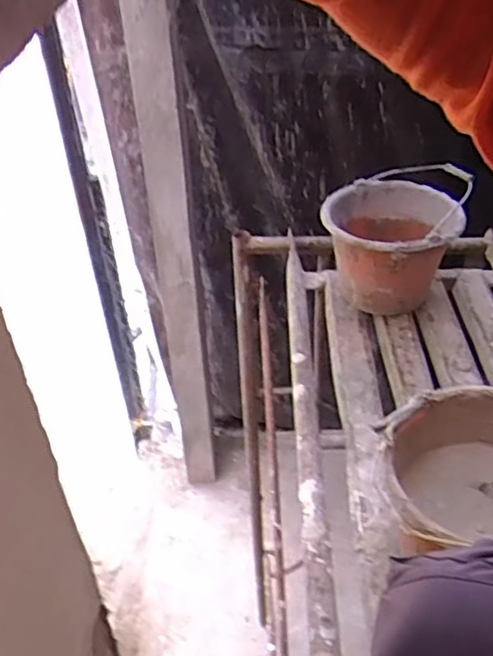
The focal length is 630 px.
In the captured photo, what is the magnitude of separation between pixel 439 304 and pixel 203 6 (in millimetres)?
1664

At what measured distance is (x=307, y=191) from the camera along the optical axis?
2.702 m

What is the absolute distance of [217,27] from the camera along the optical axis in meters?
2.442

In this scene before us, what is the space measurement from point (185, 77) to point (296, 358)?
1682 millimetres

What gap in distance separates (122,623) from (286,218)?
189.1 centimetres

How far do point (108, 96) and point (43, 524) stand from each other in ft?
7.716

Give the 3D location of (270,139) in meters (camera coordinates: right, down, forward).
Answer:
(0.104, -0.768, 2.616)

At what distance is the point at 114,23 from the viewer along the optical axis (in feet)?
8.136

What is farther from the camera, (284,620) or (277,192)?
(277,192)

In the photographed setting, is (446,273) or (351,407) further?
(446,273)

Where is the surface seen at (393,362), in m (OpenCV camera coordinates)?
(0.281, 0.066, 1.177)

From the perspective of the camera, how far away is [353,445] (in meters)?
1.020

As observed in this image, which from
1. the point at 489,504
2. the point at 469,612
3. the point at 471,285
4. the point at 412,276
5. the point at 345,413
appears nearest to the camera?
the point at 469,612

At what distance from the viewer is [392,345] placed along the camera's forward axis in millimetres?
1215

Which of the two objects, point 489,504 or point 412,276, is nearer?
point 489,504

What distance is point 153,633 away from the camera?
8.650 feet

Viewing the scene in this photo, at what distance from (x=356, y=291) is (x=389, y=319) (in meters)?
0.090

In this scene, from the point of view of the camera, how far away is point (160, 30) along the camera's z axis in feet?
6.505

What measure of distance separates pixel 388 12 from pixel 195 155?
249.1 centimetres

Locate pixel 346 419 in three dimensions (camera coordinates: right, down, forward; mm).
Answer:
(171, 157, 1060)

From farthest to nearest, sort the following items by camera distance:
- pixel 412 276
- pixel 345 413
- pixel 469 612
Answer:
1. pixel 412 276
2. pixel 345 413
3. pixel 469 612

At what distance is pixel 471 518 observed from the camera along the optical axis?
785 mm

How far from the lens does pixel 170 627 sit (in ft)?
8.678
